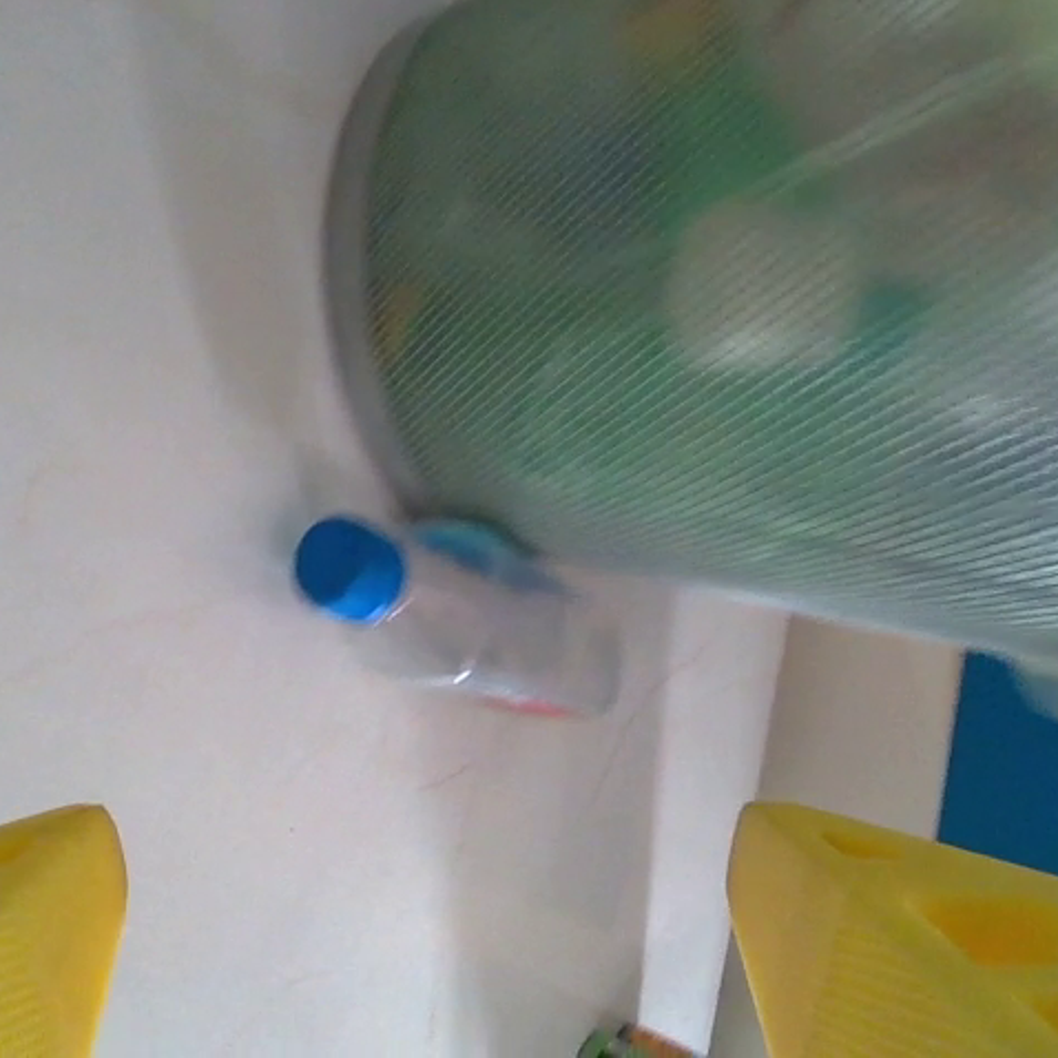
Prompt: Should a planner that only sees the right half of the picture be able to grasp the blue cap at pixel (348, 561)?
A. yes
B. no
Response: B

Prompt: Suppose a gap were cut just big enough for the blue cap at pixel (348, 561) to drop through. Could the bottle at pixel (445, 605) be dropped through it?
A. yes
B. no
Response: B

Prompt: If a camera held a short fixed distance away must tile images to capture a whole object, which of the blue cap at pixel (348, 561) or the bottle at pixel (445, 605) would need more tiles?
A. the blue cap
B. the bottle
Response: B

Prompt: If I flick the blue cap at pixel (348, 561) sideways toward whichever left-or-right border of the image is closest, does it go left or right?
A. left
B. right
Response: A

